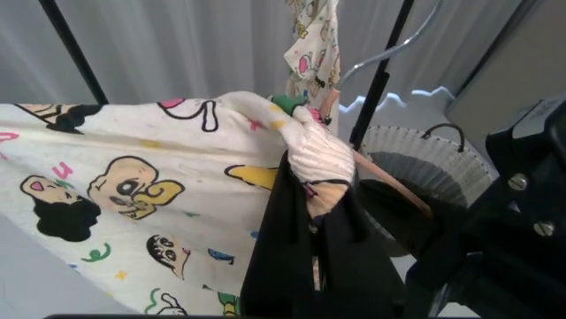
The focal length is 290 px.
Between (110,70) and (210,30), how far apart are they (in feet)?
1.492

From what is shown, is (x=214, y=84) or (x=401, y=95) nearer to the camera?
(x=214, y=84)

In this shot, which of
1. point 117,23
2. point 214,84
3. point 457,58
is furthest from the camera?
point 457,58

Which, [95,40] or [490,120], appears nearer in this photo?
[95,40]

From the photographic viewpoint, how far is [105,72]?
118.7 centimetres

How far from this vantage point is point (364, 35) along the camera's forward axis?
140.3 centimetres

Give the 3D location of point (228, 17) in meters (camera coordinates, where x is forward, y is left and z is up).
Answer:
(1.165, 0.224, 0.588)

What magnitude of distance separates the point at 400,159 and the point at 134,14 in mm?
1198

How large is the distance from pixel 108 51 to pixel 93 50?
0.052 metres

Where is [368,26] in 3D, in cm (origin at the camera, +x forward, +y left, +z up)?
(136.5, -40.7, 64.5)

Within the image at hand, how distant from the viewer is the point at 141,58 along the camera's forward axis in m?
1.195

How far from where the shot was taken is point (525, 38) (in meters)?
1.397

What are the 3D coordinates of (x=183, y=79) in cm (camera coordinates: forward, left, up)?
(133.6, 46.8, 38.3)

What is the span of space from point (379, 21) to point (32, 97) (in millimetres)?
1578

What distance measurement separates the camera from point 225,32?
47.79 inches

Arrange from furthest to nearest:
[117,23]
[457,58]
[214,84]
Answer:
1. [457,58]
2. [214,84]
3. [117,23]

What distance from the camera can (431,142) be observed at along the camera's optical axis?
3.594ft

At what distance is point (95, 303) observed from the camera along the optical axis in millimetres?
1080

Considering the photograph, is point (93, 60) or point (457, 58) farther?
point (457, 58)

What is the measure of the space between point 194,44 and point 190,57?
0.063 meters

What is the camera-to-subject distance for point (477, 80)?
165.5 cm

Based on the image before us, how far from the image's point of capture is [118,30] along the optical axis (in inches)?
42.54

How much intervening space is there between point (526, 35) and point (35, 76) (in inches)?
86.92
